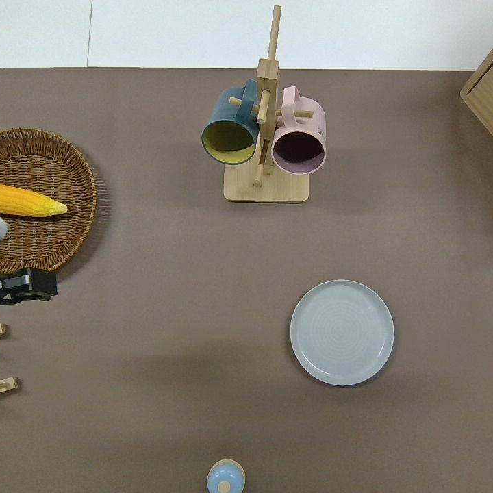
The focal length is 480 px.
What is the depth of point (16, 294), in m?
0.538
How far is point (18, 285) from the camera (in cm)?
51.1
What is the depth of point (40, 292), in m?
0.528
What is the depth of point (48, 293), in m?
0.544
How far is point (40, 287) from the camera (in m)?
0.523
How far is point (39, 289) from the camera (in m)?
0.519
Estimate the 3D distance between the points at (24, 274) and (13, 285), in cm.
1.6
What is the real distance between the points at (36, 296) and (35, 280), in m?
0.048
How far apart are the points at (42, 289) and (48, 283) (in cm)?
2.6
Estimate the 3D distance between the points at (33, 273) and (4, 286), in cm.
3.1
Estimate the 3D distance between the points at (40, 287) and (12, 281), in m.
0.029
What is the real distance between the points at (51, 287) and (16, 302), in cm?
3.9
